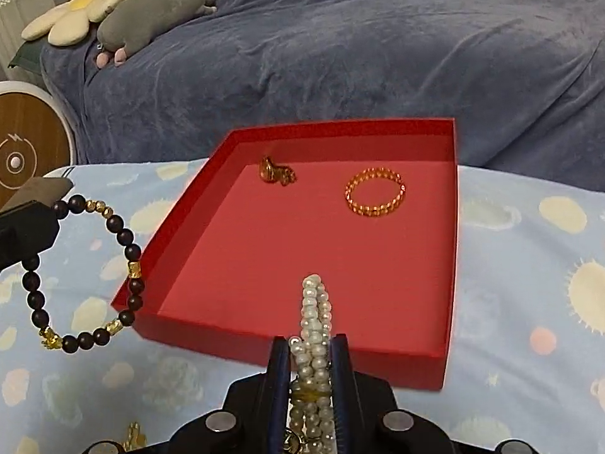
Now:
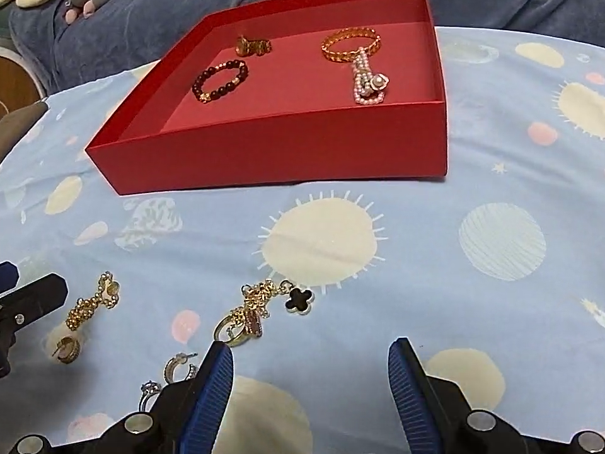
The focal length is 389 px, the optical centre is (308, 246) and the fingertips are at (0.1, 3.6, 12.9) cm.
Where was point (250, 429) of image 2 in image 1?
out of view
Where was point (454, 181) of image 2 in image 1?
[449, 390]
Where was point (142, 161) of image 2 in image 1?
[167, 327]
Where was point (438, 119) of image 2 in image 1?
[439, 362]
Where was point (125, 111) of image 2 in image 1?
[149, 255]
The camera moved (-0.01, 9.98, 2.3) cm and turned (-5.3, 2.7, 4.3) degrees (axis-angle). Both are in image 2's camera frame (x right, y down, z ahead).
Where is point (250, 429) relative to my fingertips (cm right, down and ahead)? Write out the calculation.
In image 1: out of view, so can't triangulate
Depth by eye: about 15.1 cm
Right of the camera: about -2.5 cm
Down from the camera: about 7.8 cm
From the fingertips = (right, down, depth) - fingertips = (-2.5, 7.8, 15.1) - (0.1, 3.6, 12.9) = (-2.6, 4.2, 2.2) cm
Between the fingers? no
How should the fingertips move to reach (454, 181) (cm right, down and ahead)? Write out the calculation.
In image 1: (449, 390)
Lens distortion: too large to triangulate
Depth by eye: about 20.6 cm
Right of the camera: about 8.2 cm
Down from the camera: about -3.7 cm
From the fingertips = (right, down, depth) - fingertips = (8.2, -3.7, 20.6) - (0.1, 3.6, 12.9) = (8.1, -7.3, 7.7) cm
Between the fingers? no
